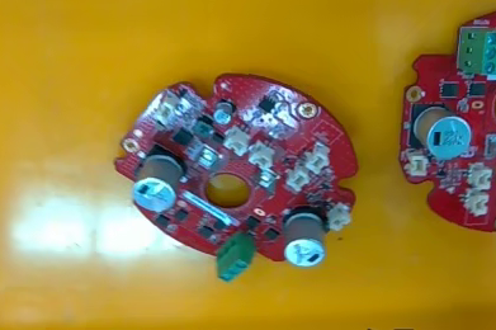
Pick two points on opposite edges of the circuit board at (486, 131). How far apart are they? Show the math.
Physical size ≈ 8.8 cm
Opposite edges: (486, 15), (486, 230)
Size in the image = 230 − 15 = 215 px
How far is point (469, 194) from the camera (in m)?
0.20
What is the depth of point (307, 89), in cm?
19.2
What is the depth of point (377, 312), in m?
0.24
